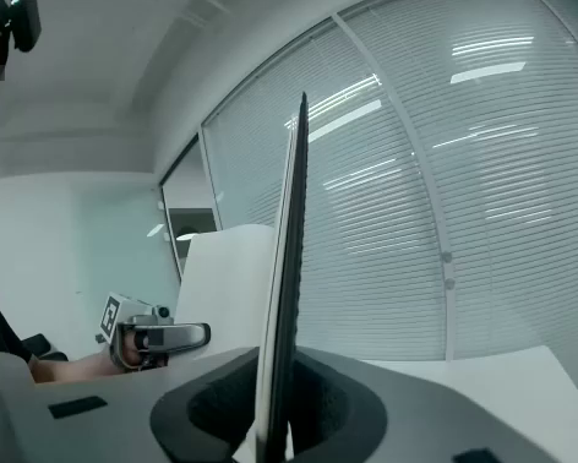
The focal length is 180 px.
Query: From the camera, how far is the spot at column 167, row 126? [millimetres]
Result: 1627 mm
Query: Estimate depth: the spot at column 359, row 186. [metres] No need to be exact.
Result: 0.79 m
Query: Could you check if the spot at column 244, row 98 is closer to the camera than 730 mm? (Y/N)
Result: N
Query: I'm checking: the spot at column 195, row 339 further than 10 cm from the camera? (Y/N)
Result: Y
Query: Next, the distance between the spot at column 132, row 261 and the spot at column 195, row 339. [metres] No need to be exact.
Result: 2.04 m
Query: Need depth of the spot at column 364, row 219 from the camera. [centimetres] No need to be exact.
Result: 79 cm
